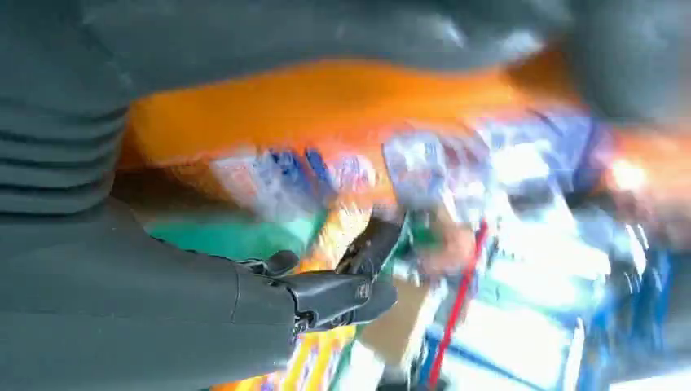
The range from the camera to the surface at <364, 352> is 941mm.
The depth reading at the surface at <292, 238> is 471mm.
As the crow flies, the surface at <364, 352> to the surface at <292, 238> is 604mm.
